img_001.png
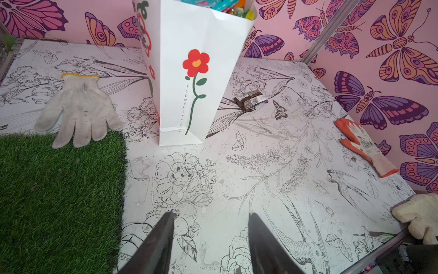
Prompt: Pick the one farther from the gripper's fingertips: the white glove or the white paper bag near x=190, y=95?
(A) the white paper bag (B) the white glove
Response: (B)

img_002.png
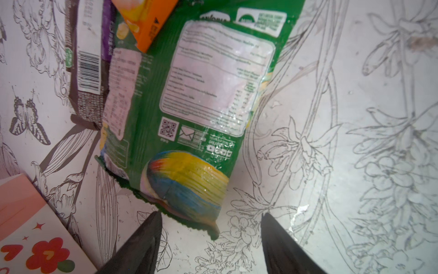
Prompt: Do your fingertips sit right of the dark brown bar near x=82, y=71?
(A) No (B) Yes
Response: (B)

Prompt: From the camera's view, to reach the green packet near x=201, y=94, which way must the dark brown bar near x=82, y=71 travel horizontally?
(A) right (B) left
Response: (A)

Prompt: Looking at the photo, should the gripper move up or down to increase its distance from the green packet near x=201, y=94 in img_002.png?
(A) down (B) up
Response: (A)

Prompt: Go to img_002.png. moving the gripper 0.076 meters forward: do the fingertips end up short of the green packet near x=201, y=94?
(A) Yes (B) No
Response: (B)

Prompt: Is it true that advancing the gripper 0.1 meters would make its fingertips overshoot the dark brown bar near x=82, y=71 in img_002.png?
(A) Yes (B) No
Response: (A)

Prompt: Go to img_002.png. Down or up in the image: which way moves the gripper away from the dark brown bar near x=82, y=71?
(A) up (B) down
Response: (B)

